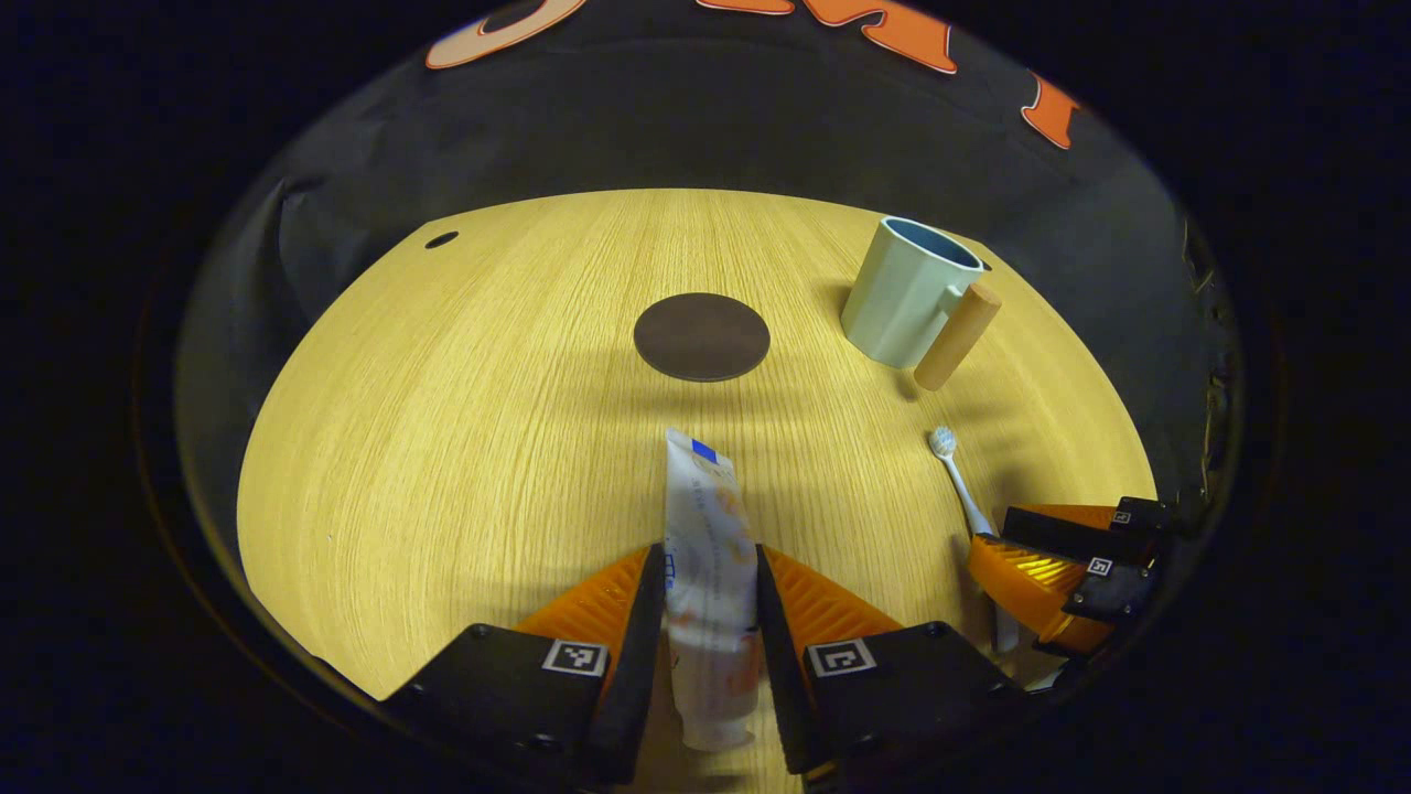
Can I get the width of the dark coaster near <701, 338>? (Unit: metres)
roughly 0.086 m
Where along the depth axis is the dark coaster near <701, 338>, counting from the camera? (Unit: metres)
roughly 0.214 m
